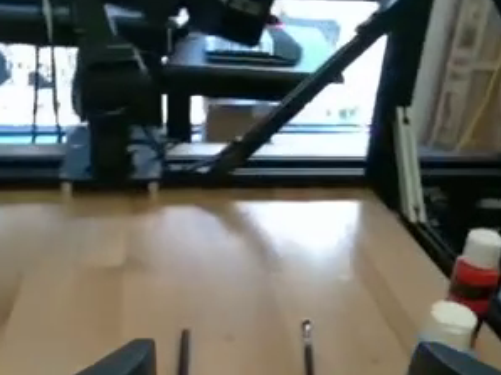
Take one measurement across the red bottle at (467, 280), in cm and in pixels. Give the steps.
Actual span ≈ 3.5 cm
Endpoints: (451, 276), (496, 289)
Span in the image = sqrt((496 - 451)^2 + (289 - 276)^2) = 47 px
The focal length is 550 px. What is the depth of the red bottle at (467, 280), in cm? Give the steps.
Distance = focal length * actual span / span in the image = 550 * 3.5 / 47 = 41.0 cm
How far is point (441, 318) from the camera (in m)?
0.325
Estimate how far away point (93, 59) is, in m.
0.614
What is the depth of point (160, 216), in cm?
64.3
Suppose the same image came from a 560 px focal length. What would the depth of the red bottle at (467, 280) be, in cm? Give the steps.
Distance = focal length * actual span / span in the image = 560 * 3.5 / 47 = 41.7 cm
